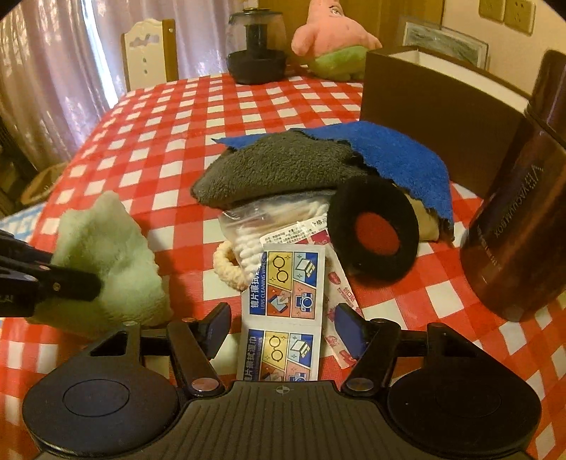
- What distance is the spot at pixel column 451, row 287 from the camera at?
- Around 177 mm
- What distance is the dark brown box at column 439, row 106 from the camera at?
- Around 213 mm
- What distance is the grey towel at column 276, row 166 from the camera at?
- Around 189 mm
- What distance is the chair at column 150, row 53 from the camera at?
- Around 721 mm
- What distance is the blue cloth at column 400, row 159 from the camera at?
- Around 190 mm
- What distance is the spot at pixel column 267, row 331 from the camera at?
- Around 139 mm
